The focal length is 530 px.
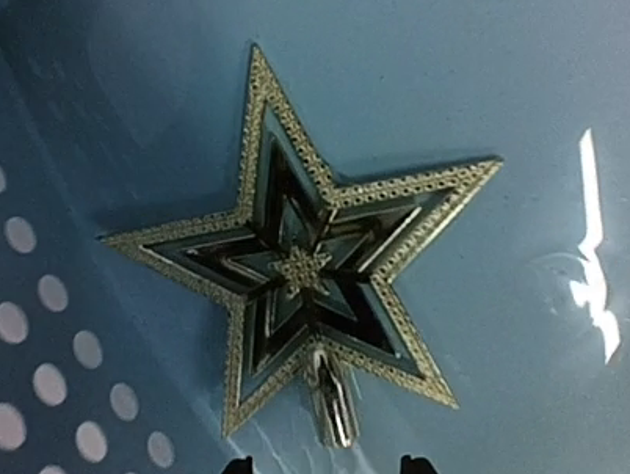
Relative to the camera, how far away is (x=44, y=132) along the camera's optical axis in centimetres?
12.3

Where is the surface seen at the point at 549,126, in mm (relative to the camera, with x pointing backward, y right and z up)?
(-108, 52, 24)

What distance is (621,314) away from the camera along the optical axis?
4.66 inches

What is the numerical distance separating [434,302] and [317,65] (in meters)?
0.060

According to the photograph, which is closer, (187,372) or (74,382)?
(74,382)

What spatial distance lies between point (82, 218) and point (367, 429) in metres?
0.091

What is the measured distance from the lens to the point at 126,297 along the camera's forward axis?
131mm

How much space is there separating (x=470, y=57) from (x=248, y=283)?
7.2cm

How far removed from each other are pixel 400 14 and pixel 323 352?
0.263 feet

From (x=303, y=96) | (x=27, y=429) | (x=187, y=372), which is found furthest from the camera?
(x=187, y=372)

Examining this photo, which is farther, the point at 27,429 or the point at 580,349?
the point at 580,349

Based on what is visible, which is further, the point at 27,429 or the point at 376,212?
the point at 376,212

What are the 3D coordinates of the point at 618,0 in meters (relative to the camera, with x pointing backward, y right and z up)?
(-0.098, 0.068, 0.052)

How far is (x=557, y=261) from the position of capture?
0.382 feet

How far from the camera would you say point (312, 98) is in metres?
0.113

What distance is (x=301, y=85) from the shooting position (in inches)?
4.45

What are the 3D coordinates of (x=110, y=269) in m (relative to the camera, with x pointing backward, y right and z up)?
(-0.129, -0.052, -0.009)

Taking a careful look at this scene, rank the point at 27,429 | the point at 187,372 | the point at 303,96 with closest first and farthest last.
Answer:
the point at 27,429
the point at 303,96
the point at 187,372

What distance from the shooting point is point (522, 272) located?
0.118 m

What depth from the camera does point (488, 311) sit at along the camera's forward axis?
122 millimetres

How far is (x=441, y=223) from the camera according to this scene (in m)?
0.117

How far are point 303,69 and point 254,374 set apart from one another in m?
0.075
